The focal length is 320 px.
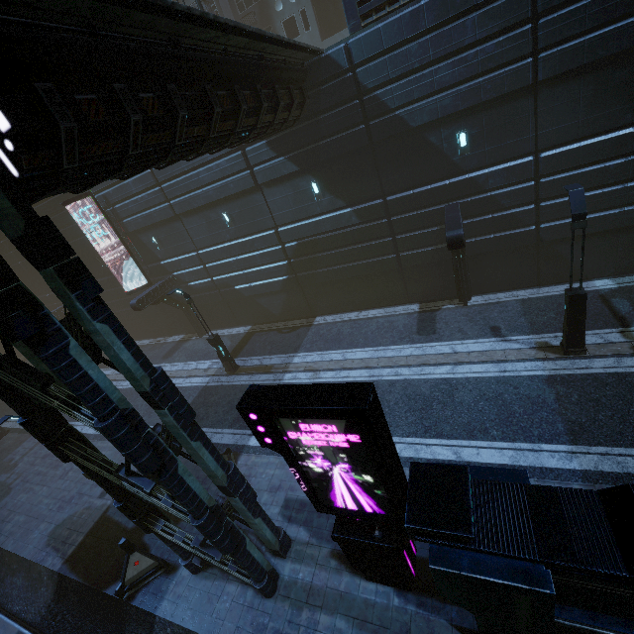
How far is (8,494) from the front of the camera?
15.6 meters

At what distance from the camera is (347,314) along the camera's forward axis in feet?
62.4

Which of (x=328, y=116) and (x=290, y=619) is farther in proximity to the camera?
(x=328, y=116)

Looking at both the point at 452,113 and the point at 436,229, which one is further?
the point at 436,229

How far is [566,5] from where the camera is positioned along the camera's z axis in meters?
10.0

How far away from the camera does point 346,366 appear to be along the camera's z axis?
1495 centimetres

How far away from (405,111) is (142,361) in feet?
43.2

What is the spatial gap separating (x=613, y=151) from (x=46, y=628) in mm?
25567

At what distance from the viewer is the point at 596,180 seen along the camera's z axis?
12.0 meters

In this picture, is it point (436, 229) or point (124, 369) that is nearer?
point (124, 369)

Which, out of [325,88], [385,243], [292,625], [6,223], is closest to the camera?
[6,223]

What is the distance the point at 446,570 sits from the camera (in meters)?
4.69

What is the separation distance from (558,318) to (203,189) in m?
18.1

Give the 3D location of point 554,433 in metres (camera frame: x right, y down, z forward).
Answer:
(6.86, 3.37, 9.17)

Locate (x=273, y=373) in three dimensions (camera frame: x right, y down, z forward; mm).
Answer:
(-2245, 2968, 16516)

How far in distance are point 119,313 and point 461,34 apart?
91.2 feet

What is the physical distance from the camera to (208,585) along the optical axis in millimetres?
8906

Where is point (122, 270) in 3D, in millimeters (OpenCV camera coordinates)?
(-14565, -3447, 23719)

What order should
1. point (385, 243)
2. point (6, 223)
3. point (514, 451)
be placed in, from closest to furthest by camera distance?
point (6, 223), point (514, 451), point (385, 243)

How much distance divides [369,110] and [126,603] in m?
19.0

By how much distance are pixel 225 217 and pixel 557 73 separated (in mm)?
15406

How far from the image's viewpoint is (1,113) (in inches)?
159

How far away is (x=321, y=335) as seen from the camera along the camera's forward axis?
18.0m
